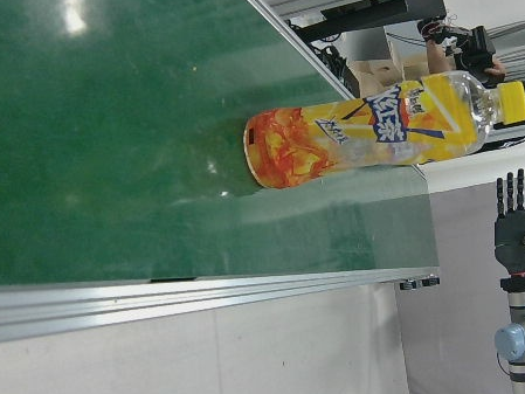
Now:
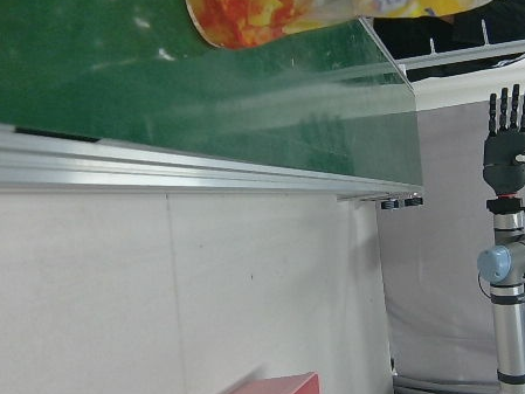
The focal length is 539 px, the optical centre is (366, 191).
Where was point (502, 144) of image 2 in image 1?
[511, 225]
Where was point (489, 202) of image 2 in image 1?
[502, 281]
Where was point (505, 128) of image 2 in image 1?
[513, 209]
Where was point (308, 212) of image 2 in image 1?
[331, 297]
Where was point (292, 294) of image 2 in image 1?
[320, 377]
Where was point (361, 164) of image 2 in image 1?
[381, 255]
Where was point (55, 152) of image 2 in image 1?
[173, 292]
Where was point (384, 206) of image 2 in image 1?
[402, 287]
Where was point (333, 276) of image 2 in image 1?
[357, 358]
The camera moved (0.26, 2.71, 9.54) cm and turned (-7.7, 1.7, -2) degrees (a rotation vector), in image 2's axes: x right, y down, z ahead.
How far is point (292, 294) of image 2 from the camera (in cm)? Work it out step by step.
Same point in image 1: (320, 377)
Lens distortion: small
Without the rotation = (320, 377) rotated by (7.7, -1.7, 2) degrees = (301, 298)
Shift in x = 301 - 292 = 9 px, too small to triangulate
Depth by eye ~ 100.4 cm
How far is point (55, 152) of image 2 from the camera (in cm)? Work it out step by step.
Same point in image 1: (173, 292)
Lens distortion: small
Without the rotation = (173, 292) rotated by (7.7, -1.7, 2) degrees = (156, 212)
Shift in x = 156 - 55 = 101 px
Pixels from centre = 156 - 366 = -210 px
Depth = (focal length * move right - pixels from centre * move ahead) / shift = (539 * 0.26 - (-210) * 9.54) / 101 = (140.14 - (-2003.4)) / 101 = 2143.54 / 101 = 21.2 cm
